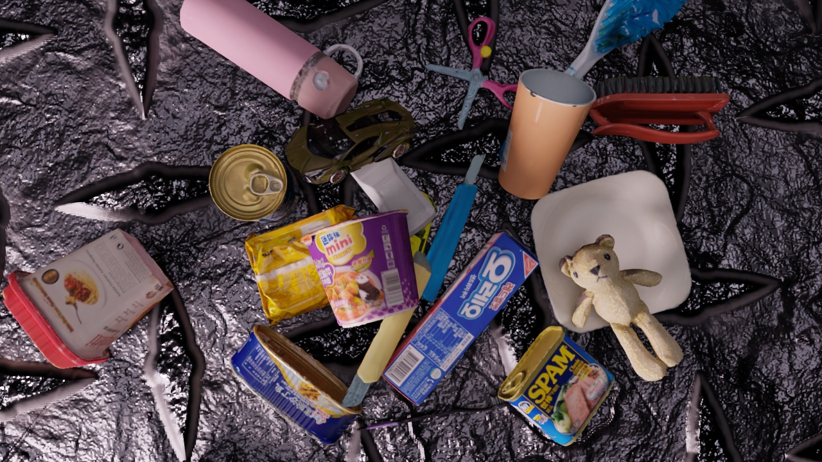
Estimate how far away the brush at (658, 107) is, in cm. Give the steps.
Edge pixels: (591, 105), (723, 107)
Real span across the view ~ 14.8 cm
Apparent span = sqrt((723 - 591)**2 + (107 - 105)**2) = 132 px
Focal length ~ 590 px
Depth = focal length * real span / apparent span = 590 * 14.8 / 132 = 66.2 cm
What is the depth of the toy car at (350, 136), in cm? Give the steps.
Edge pixels: (290, 166), (413, 119)
Real span across the view ~ 14.2 cm
Apparent span = sqrt((413 - 290)**2 + (166 - 119)**2) = 132 px
Depth = focal length * real span / apparent span = 590 * 14.2 / 132 = 63.5 cm
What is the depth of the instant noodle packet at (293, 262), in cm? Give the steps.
Edge pixels: (245, 249), (354, 211)
Real span across the view ~ 13.0 cm
Apparent span = sqrt((354 - 245)**2 + (249 - 211)**2) = 115 px
Depth = focal length * real span / apparent span = 590 * 13.0 / 115 = 66.7 cm
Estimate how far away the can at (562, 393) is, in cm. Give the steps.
Edge pixels: (521, 357), (593, 415)
Real span across the view ~ 10.2 cm
Apparent span = sqrt((593 - 521)**2 + (415 - 357)**2) = 92 px
Depth = focal length * real span / apparent span = 590 * 10.2 / 92 = 65.4 cm
